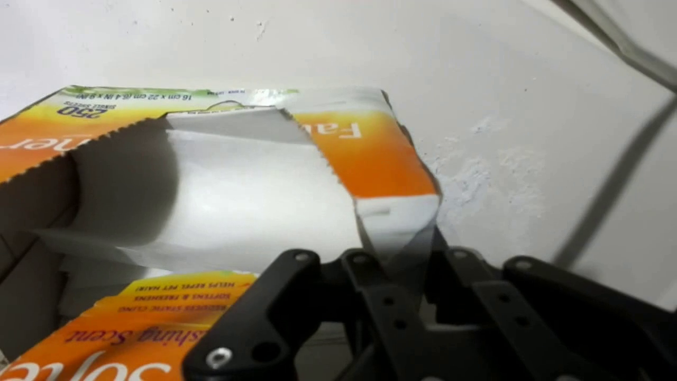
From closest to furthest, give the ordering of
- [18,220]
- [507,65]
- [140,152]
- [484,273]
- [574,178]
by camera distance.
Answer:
[484,273] < [18,220] < [140,152] < [507,65] < [574,178]

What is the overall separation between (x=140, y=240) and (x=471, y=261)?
183 millimetres

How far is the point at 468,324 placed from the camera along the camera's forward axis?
0.108 meters

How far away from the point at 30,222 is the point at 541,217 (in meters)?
0.316

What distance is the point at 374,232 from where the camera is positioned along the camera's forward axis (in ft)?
0.428

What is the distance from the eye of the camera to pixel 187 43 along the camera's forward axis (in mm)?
230

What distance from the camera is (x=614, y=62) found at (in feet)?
0.824

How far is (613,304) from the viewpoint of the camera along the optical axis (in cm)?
10.2

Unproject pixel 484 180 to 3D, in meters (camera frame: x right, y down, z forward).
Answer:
(0.101, -0.009, 0.275)

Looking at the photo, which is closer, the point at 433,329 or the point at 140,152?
the point at 433,329

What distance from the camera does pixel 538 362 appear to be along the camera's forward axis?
75mm

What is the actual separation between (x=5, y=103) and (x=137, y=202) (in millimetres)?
107

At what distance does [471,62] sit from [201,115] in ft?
0.545

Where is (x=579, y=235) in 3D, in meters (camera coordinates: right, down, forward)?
(0.183, 0.032, 0.297)

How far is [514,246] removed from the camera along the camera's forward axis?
0.297m

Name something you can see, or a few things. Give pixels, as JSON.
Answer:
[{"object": "printed lid", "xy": [127, 328]}]

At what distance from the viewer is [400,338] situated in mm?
83

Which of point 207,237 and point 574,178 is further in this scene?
point 574,178
